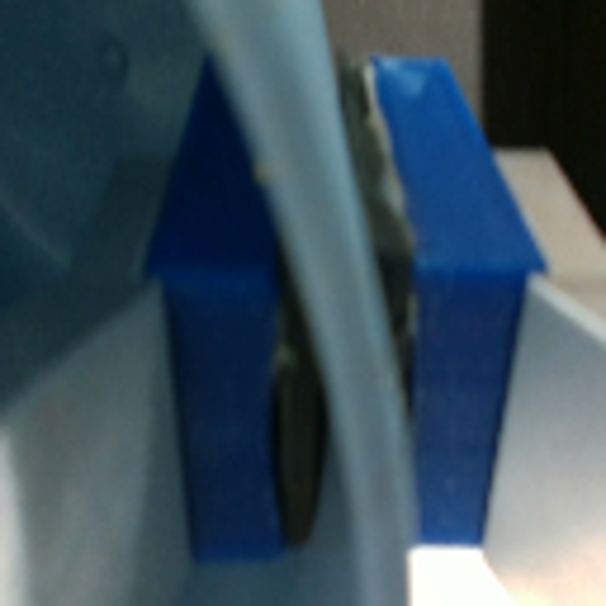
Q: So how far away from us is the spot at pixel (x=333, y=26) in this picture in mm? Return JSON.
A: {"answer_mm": 577}
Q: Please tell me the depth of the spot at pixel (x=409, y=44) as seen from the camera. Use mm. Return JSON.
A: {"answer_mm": 591}
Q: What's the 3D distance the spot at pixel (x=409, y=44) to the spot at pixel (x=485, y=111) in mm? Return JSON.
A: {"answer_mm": 95}
